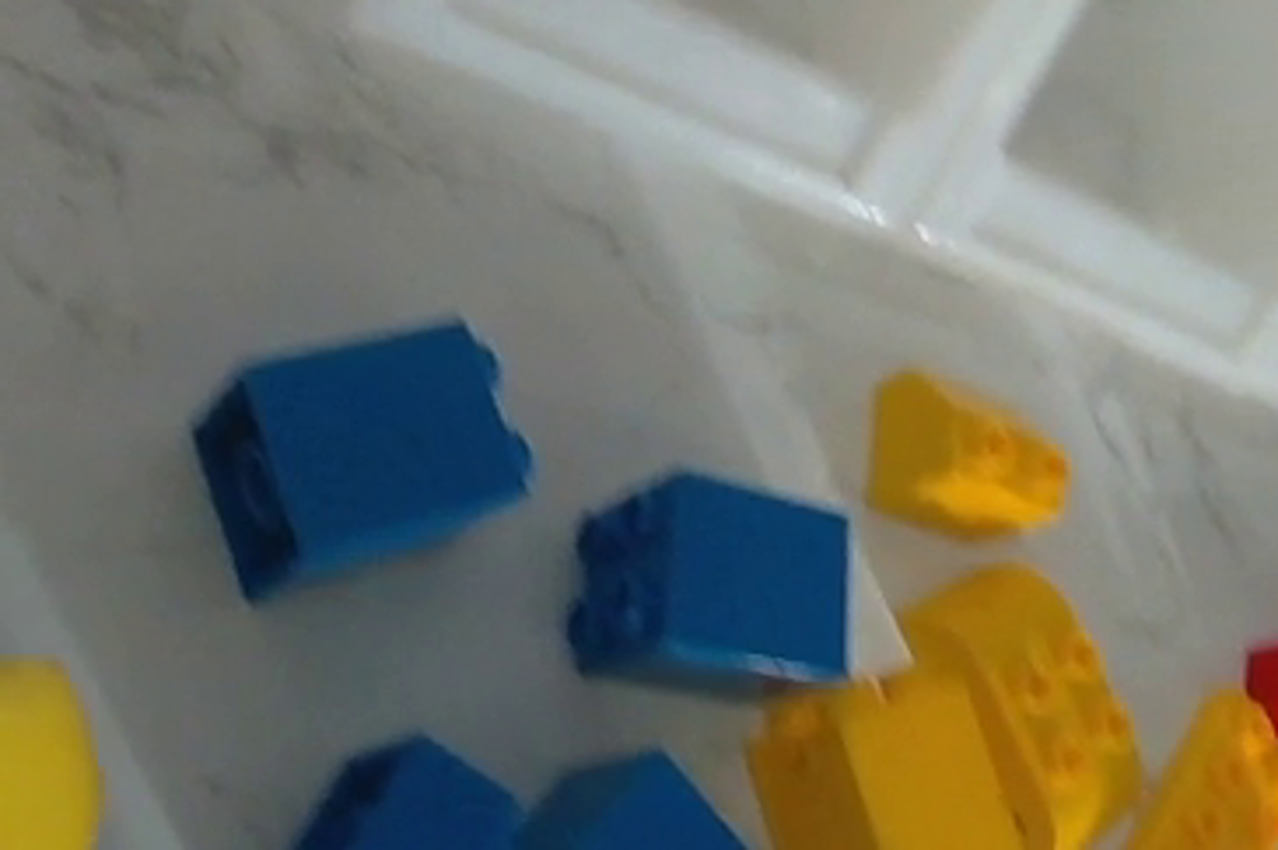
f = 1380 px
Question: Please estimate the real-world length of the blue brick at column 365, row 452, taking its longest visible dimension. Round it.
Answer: 5 cm

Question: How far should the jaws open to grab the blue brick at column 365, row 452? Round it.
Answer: 3 cm

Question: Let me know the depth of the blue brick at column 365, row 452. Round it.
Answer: 21 cm

